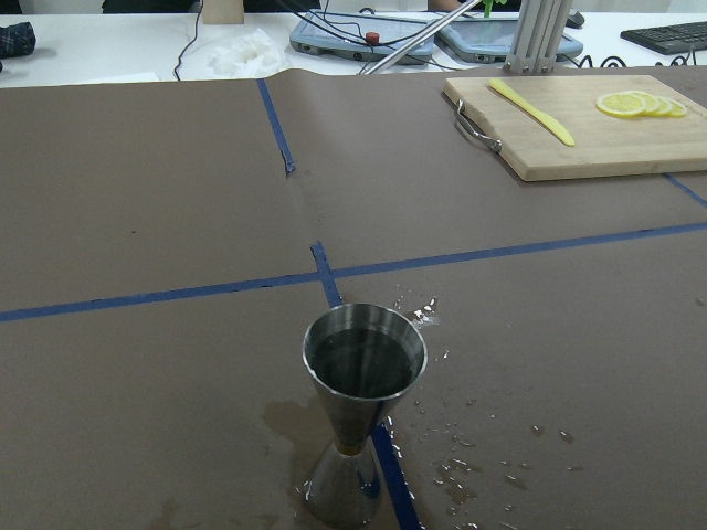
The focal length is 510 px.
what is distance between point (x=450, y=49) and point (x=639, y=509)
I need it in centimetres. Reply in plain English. Taking depth into account, point (x=450, y=49) and point (x=639, y=509) are 106.7 centimetres apart.
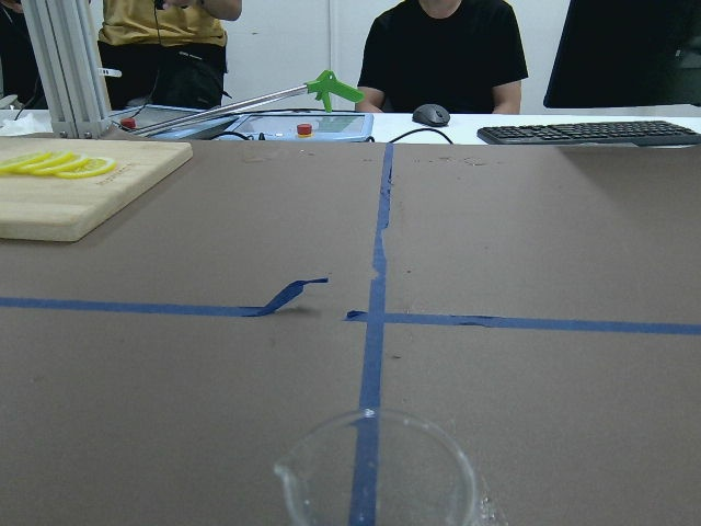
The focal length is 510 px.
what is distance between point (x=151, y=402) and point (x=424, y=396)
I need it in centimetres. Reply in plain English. Taking depth into account, point (x=151, y=402) and point (x=424, y=396) are 13.0 centimetres apart.
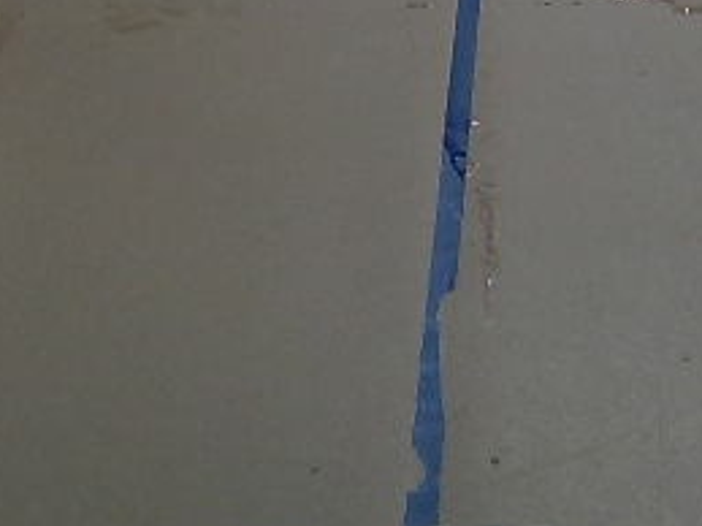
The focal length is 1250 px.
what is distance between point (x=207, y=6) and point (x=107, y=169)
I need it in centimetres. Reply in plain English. Taking depth into account, point (x=207, y=6) and point (x=107, y=169) are 12.6 centimetres apart.
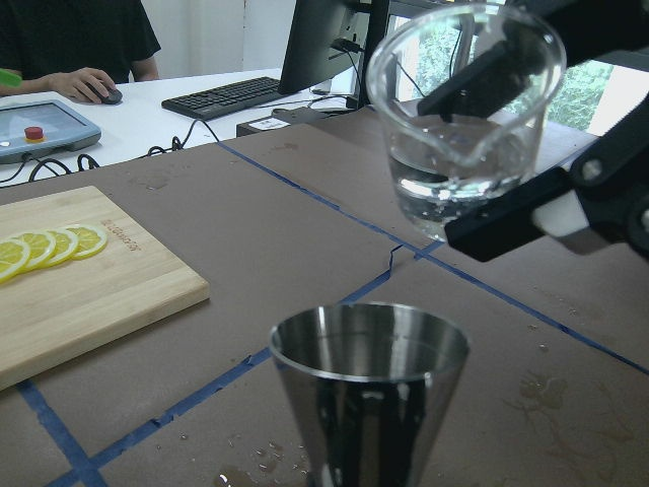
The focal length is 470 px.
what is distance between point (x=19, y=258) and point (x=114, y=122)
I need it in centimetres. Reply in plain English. Taking depth into account, point (x=19, y=258) and point (x=114, y=122) are 74.2 centimetres apart.
